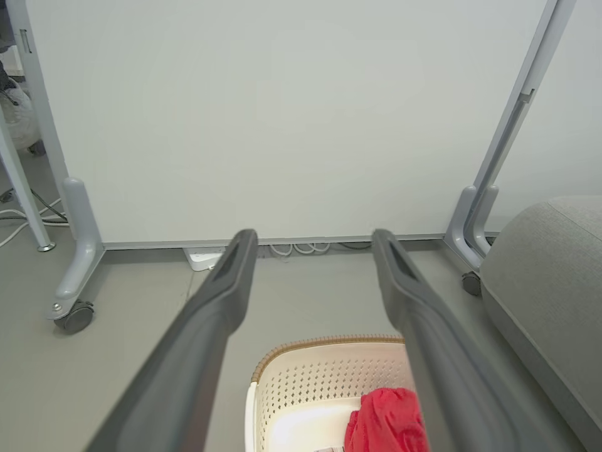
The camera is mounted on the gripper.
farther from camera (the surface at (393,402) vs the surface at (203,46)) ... The surface at (203,46).
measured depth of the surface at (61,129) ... 23.1 in.
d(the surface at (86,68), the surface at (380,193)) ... 25.7 in.
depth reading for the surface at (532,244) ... 21.4 in.
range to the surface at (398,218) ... 32.8 in.
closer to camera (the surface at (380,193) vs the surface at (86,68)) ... The surface at (86,68).
